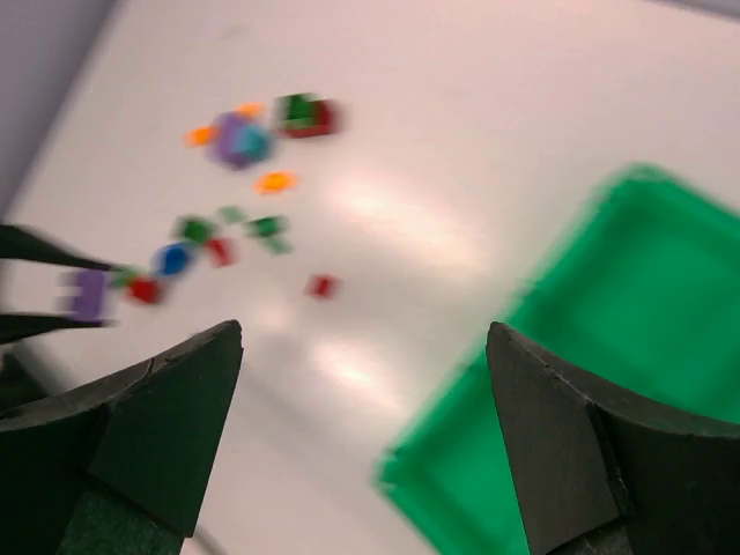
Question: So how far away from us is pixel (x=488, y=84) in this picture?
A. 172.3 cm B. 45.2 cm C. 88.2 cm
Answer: B.

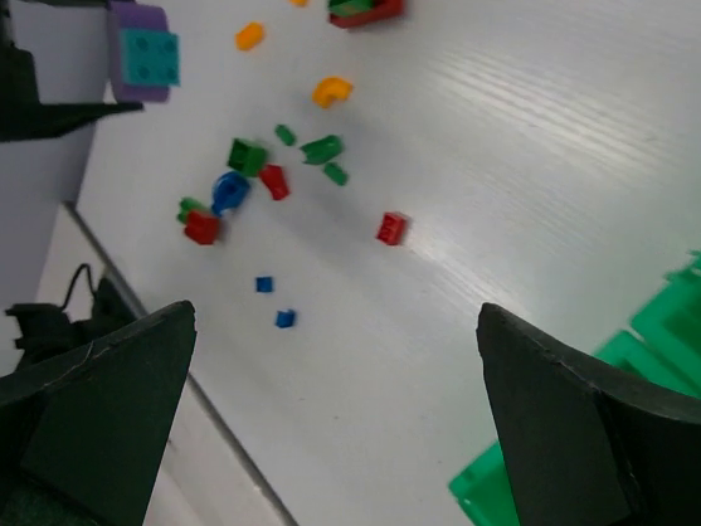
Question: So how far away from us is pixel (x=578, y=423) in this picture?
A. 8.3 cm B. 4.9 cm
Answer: A.

